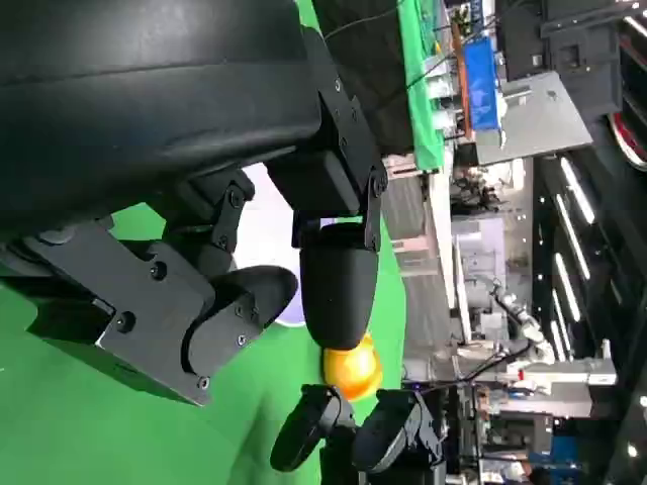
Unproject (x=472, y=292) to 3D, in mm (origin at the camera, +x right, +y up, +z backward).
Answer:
(1246, -424, -3454)

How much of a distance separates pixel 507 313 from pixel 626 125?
3.279m

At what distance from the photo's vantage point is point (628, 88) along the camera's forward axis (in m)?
3.996

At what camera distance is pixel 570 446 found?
447.0cm

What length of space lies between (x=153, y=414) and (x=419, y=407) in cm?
13.1

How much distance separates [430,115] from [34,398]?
1.054 metres

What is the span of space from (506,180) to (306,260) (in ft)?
17.119

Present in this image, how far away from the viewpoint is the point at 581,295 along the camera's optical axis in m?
4.731

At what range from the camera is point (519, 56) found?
2.190 meters

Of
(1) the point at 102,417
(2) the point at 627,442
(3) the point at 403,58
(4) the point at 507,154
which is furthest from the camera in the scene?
(2) the point at 627,442

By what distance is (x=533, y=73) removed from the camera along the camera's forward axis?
2.189 meters

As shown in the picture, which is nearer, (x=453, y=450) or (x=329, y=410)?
(x=329, y=410)

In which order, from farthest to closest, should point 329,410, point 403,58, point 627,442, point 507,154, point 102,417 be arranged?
1. point 627,442
2. point 507,154
3. point 403,58
4. point 329,410
5. point 102,417

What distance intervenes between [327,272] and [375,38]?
95.1cm

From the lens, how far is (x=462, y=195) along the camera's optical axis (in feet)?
16.440

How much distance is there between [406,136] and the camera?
1.093 m

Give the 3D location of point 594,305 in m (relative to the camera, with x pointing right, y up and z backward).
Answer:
(3.108, -0.726, -4.609)

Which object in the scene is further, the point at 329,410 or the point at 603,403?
the point at 603,403

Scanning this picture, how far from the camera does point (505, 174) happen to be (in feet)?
15.764

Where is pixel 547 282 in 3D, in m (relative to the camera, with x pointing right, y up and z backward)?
(2.698, -0.479, -4.892)

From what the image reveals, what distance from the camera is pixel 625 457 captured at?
416.3cm

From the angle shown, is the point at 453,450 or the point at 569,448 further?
the point at 569,448

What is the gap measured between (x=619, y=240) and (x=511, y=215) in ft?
3.760
